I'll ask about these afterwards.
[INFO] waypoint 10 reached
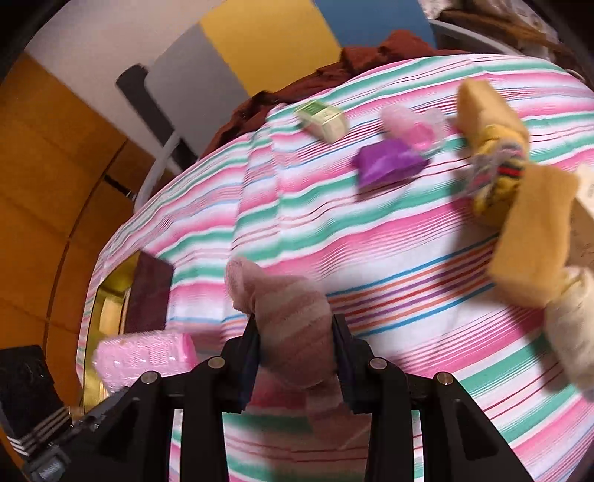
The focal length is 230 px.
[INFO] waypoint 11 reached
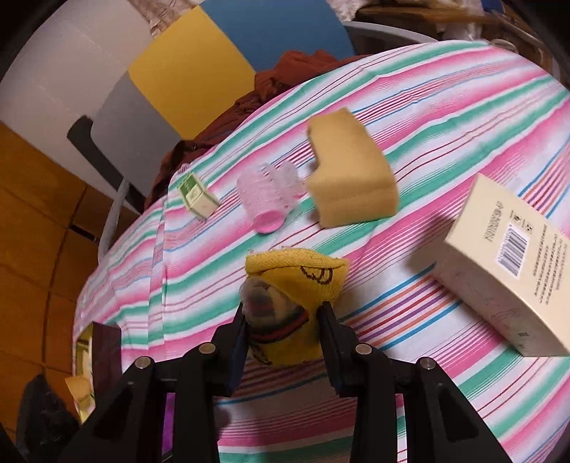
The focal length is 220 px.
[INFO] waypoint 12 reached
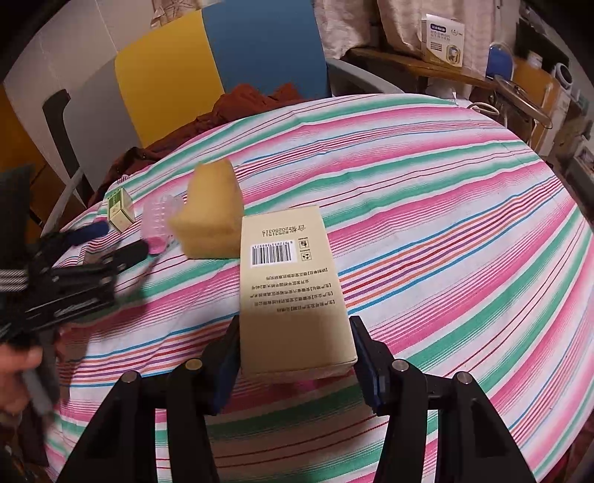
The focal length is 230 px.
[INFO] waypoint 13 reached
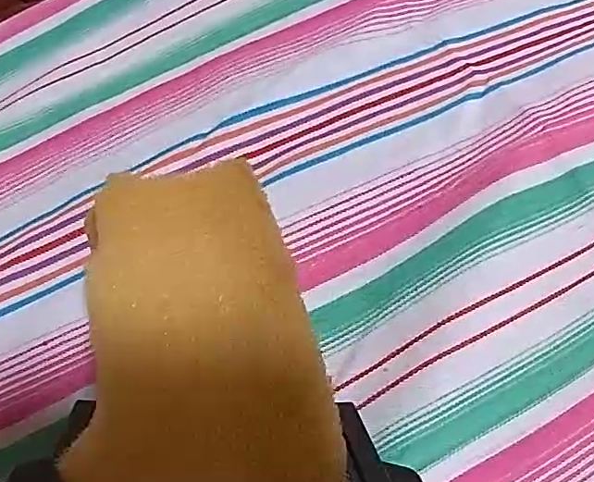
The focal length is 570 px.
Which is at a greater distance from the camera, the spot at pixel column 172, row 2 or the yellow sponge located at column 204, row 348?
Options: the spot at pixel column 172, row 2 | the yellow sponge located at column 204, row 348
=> the spot at pixel column 172, row 2
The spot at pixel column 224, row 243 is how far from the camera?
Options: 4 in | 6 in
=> 4 in
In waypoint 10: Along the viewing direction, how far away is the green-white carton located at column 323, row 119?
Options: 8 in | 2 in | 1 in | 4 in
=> 8 in
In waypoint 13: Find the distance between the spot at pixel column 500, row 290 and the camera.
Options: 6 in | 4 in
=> 6 in
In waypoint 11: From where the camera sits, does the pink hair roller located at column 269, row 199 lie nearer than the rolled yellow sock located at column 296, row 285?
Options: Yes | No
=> No
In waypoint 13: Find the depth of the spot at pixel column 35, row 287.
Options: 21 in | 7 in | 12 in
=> 7 in
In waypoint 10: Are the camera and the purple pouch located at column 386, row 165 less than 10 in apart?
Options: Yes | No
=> Yes
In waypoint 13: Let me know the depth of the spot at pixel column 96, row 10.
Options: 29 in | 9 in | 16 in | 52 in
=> 9 in
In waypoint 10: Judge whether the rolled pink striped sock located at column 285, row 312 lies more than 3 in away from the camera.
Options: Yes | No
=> Yes
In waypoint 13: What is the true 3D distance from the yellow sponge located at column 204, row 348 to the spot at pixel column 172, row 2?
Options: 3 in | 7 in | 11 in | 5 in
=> 7 in
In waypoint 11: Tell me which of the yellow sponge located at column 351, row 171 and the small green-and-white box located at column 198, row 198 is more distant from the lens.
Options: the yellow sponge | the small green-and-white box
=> the small green-and-white box
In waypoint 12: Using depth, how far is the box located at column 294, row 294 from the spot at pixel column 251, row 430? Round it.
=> 4 in
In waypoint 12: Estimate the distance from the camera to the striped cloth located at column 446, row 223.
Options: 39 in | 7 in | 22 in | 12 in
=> 7 in
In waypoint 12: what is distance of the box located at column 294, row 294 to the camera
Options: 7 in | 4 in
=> 4 in
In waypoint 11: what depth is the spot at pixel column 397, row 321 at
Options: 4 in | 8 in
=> 4 in
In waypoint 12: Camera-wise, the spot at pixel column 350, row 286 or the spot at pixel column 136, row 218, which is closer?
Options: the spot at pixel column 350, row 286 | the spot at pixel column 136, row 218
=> the spot at pixel column 350, row 286
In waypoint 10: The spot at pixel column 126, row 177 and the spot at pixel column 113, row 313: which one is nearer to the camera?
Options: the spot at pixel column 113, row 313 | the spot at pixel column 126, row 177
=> the spot at pixel column 113, row 313
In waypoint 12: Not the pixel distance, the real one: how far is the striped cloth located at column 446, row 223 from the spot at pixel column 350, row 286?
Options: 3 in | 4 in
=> 4 in
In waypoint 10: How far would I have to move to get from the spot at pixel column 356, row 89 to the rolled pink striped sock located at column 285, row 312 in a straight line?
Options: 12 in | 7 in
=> 12 in
